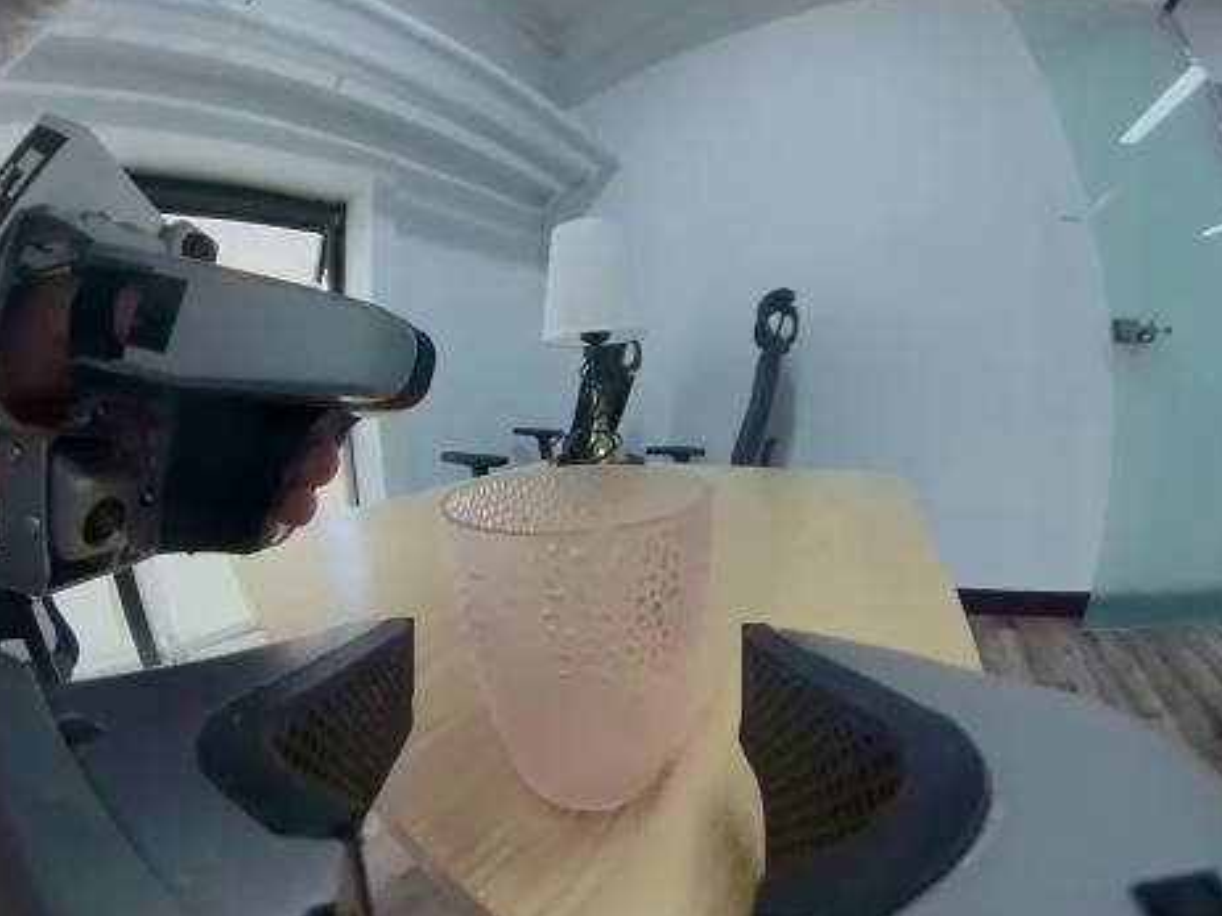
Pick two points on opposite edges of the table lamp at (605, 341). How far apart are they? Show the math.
Physical span ≈ 14.0 cm
Opposite edges: (547, 341), (640, 341)
Span in pixels = 640 - 547 = 93 px
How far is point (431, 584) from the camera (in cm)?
27.6
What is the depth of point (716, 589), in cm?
23.1
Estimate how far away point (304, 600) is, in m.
0.244
